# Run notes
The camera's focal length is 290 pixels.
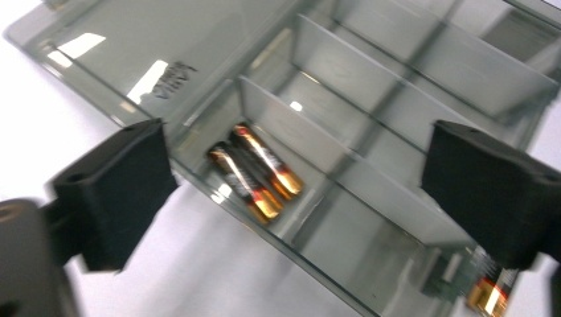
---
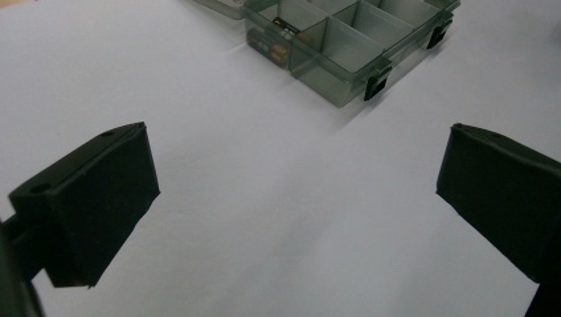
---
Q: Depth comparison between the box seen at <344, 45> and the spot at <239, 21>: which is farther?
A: spot at <239, 21>
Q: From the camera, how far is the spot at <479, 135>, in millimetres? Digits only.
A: 77
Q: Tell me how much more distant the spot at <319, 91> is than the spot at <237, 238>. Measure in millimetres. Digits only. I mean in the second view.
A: 76
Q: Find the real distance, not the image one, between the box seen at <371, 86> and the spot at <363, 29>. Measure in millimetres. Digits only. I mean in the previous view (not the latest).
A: 61
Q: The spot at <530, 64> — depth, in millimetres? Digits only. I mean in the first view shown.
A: 182
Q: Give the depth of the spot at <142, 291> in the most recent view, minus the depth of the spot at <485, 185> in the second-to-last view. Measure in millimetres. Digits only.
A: 88
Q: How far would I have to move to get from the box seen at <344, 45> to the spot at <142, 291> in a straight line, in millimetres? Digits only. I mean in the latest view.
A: 250
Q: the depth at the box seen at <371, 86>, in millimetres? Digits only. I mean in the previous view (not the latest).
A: 157
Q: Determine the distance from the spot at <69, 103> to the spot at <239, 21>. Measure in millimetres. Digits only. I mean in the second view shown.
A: 187
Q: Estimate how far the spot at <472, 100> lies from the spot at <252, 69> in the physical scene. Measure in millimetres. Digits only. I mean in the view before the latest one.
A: 143
